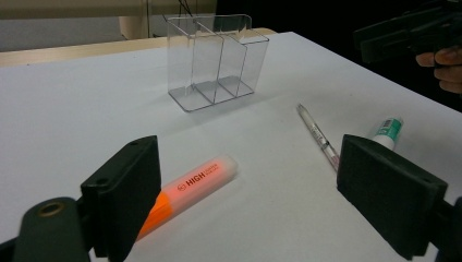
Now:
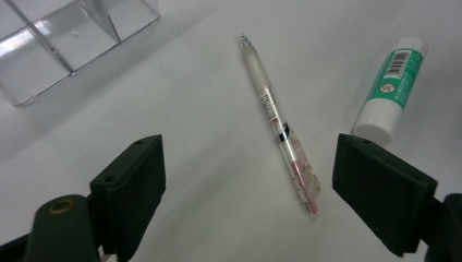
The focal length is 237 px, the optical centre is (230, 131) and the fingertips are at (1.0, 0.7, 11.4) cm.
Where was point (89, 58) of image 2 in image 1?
[221, 100]
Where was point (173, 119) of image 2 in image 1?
[263, 132]
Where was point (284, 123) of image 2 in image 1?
[326, 140]
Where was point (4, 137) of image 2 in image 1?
[180, 122]
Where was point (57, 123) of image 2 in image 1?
[205, 122]
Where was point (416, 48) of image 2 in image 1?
[396, 118]
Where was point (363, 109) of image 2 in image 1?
[370, 138]
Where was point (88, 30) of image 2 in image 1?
[220, 91]
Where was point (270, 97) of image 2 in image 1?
[316, 128]
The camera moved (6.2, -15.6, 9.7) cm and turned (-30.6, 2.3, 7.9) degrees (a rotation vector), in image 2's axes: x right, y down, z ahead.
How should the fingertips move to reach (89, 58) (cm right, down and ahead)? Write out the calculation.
In image 1: (221, 100)
Lens distortion: small
Corrected for the turn = (221, 100) rotated by (30.6, -2.3, -7.9) degrees = (192, -51)
Disparity in y = -51 - 58 = -109 px
Pixels from centre = -51 - 131 = -182 px
Depth = (focal length × move down - pixels from centre × move ahead) / disparity = (237 × (-15.6) - (-182) × 9.7) / (-109) = (-3697.2 - (-1765.4)) / (-109) = -1931.8 / (-109) = 17.7 cm
Right of the camera = (x - centre x) × depth / focal length = (89 - 230) × 17.7 / 237 = -10.5 cm
Down from the camera = (y - centre y) × depth / focal length = (58 - 131) × 17.7 / 237 = -5.5 cm
From the fingertips = (right, down, depth) - fingertips = (-10.5, -5.5, 17.7) - (1.0, 0.7, 11.4) = (-11.5, -6.2, 6.3) cm
Between the fingers? no
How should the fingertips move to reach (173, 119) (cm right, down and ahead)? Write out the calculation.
In image 1: (263, 132)
Lens distortion: small
Corrected for the turn = (263, 132) rotated by (30.6, -2.3, -7.9) degrees = (248, -12)
Disparity in y = -12 - 119 = -131 px
Pixels from centre = -12 - 131 = -143 px
Depth = (focal length × move down - pixels from centre × move ahead) / disparity = (237 × (-15.6) - (-143) × 9.7) / (-131) = (-3697.2 - (-1387.1)) / (-131) = -2310.1 / (-131) = 17.6 cm
Right of the camera = (x - centre x) × depth / focal length = (173 - 230) × 17.6 / 237 = -4.2 cm
Down from the camera = (y - centre y) × depth / focal length = (119 - 131) × 17.6 / 237 = -0.9 cm
From the fingertips = (right, down, depth) - fingertips = (-4.2, -0.9, 17.6) - (1.0, 0.7, 11.4) = (-5.2, -1.6, 6.2) cm
Between the fingers? no
